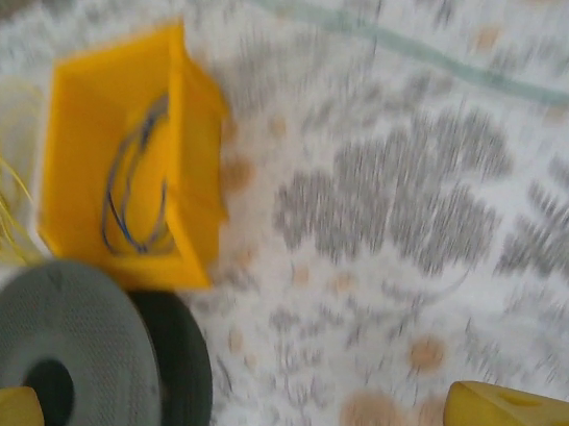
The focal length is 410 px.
> If a marble started at the spool at column 63, row 333 and rolled straight toward the right edge of the photo, would it cross the photo's centre line?
yes
> To centre the orange bin at column 106, row 89 in the shot, which way should the camera pan, left or right?
left
> To centre the orange bin at column 106, row 89 in a zoomed-in view, which direction should the view window pan, left or right?
left
